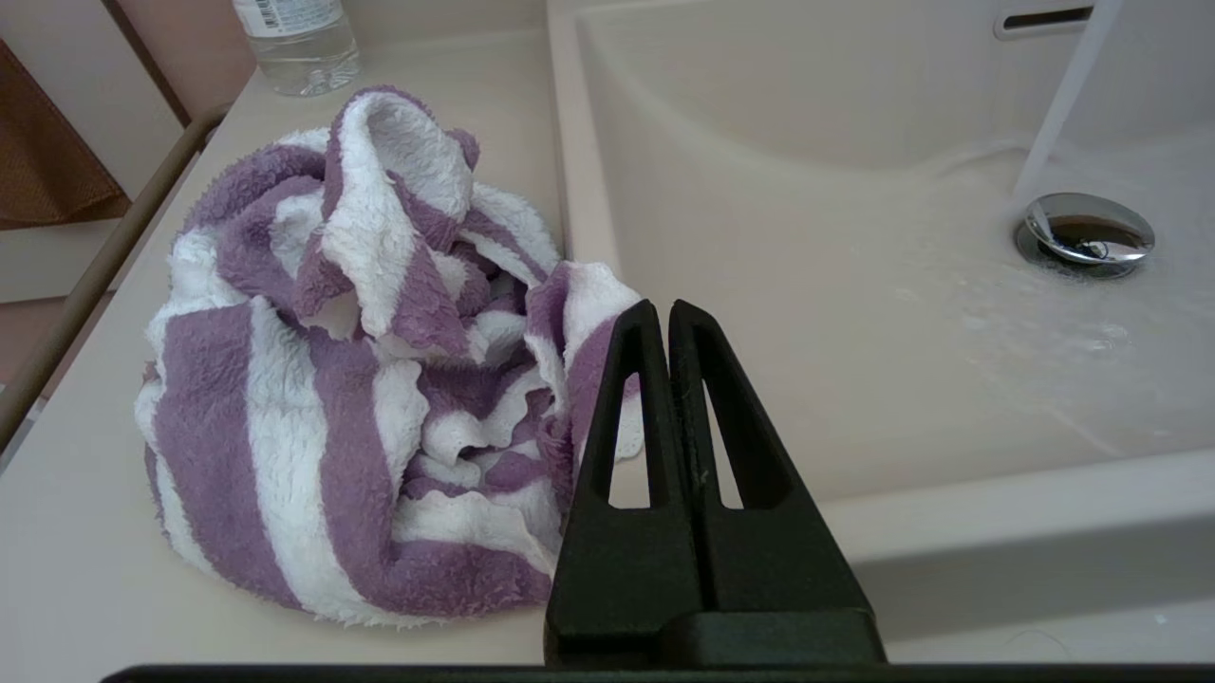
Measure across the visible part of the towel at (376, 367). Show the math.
Actual span ~ 14.5 cm
Edges: (302, 610), (449, 130)
Span in pixels = sqrt((449 - 302)**2 + (610 - 130)**2) = 502 px
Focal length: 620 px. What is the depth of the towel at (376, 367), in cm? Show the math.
Depth = focal length * actual span / span in pixels = 620 * 14.5 / 502 = 17.9 cm
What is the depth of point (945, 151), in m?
0.402
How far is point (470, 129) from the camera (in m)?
0.379
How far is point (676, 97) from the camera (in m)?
0.383
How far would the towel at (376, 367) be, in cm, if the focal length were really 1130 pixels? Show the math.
Depth = focal length * actual span / span in pixels = 1130 * 14.5 / 502 = 32.6 cm
